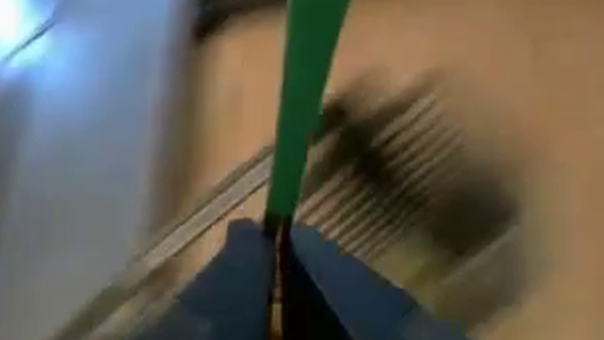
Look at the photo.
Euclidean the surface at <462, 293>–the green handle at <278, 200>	15.9 inches
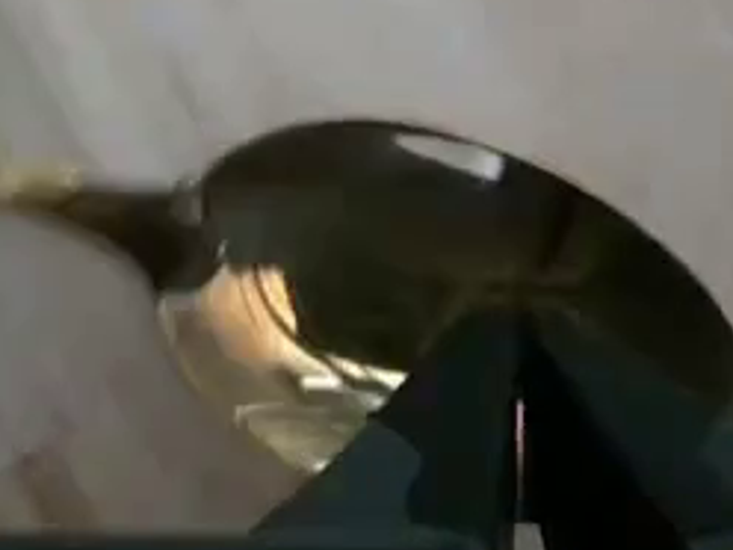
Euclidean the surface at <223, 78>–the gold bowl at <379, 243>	1.1 inches
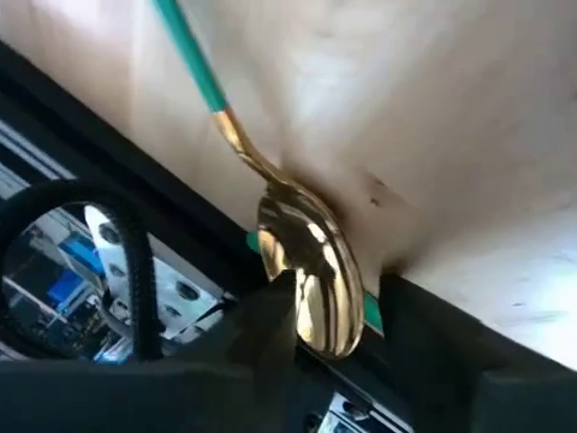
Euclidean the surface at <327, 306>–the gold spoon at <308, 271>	0.4 inches
